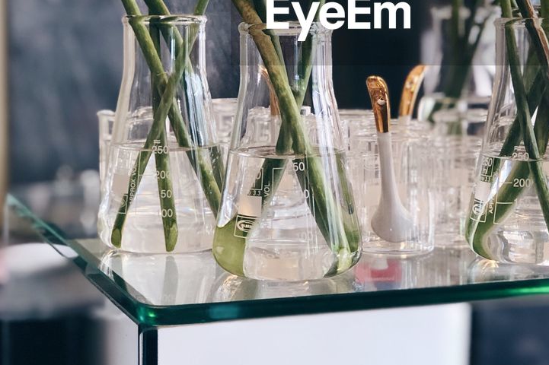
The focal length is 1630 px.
From where the picture was taken, the glass erlenmeyer flask seen at <285, 163> is about 90 cm away.
In this image, the depth of the white ceramic spoon seen at <389, 198> is roughly 97 cm.
The long green stem seen at <154, 34> is at a depth of 96 cm.
The image puts the curved green stem seen at <528, 119> at a depth of 96 cm.
The spot at <159, 6> is at a depth of 98 cm.
